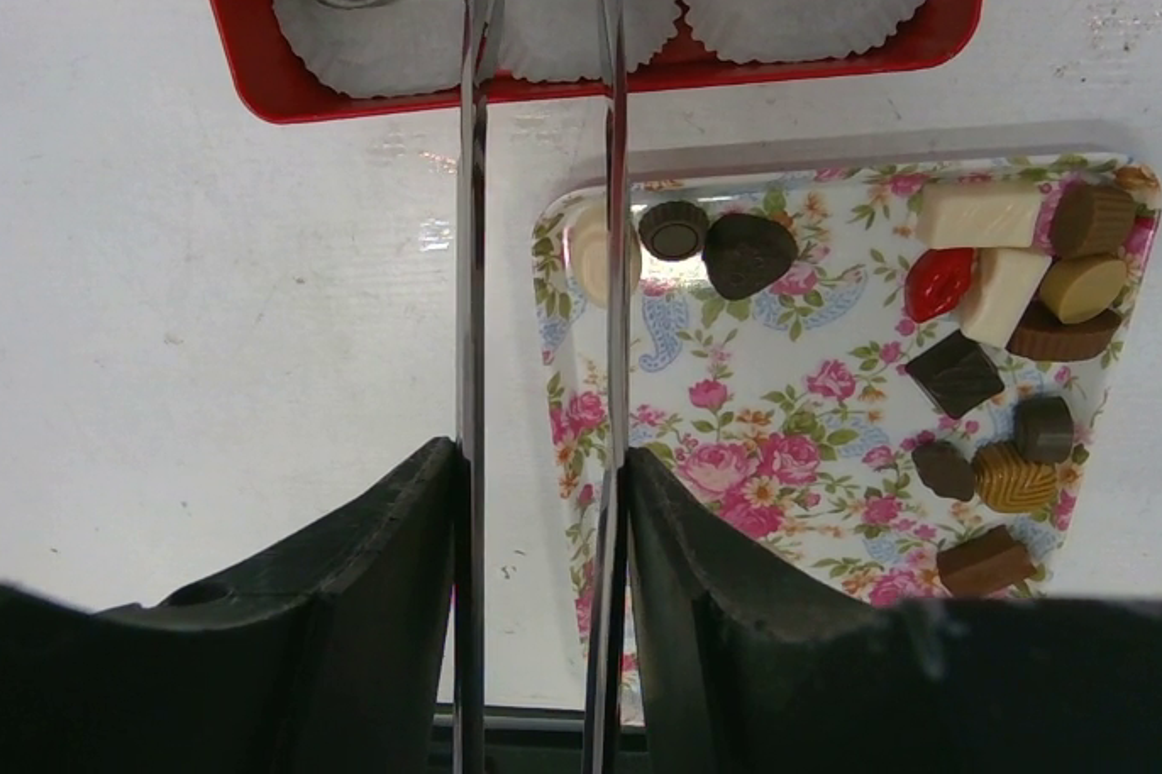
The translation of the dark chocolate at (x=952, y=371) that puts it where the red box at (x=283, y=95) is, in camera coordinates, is 23 cm left, 8 cm up and 5 cm back.
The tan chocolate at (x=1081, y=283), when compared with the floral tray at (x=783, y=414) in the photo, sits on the right.
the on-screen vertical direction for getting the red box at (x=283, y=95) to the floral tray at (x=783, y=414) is down
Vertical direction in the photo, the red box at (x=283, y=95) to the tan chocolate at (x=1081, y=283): down.
